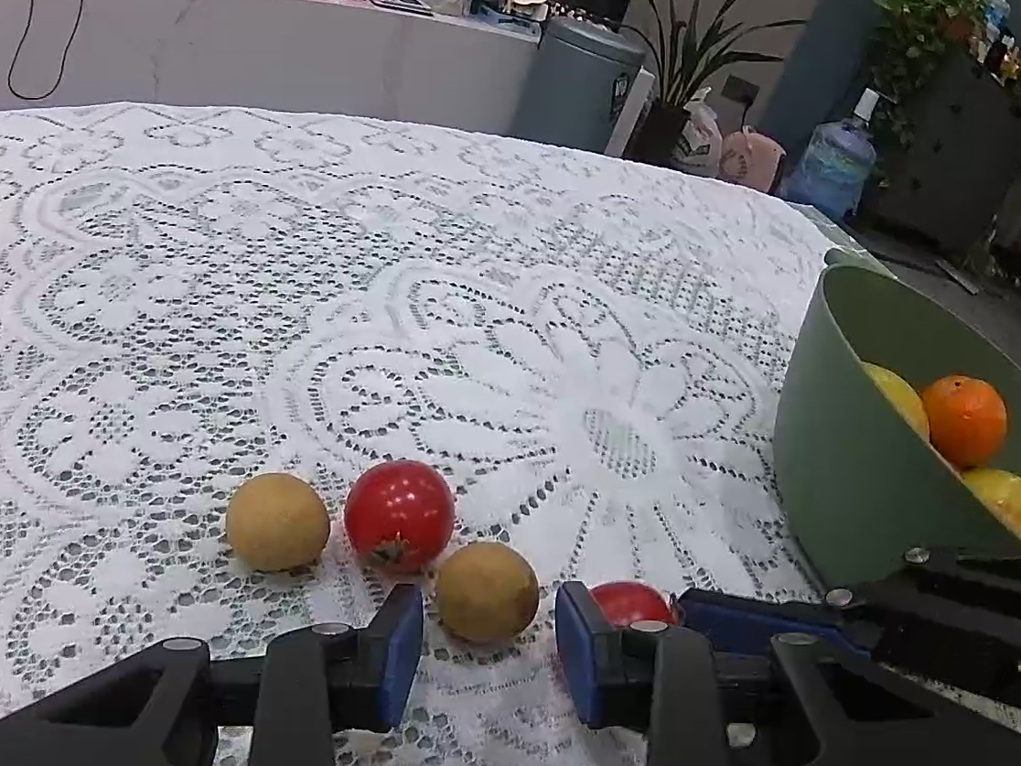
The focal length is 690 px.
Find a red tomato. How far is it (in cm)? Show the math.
Position in the image: (400, 505)
Edges: (344, 517), (453, 517)
Size in the image = 453 - 344 = 109 px
Physical size ~ 2.9 cm
Distance = focal length * physical size / size in the image = 690 * 2.9 / 109 = 18.4 cm
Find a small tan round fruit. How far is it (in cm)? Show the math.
Position in the image: (278, 526)
Edges: (277, 473), (277, 571)
Size in the image = 571 - 473 = 98 px
Physical size ~ 2.5 cm
Distance = focal length * physical size / size in the image = 690 * 2.5 / 98 = 17.6 cm
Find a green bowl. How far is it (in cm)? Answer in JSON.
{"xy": [867, 492], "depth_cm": 19.5}
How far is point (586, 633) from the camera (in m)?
0.117
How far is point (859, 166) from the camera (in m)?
2.134
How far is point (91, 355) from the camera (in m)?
0.207
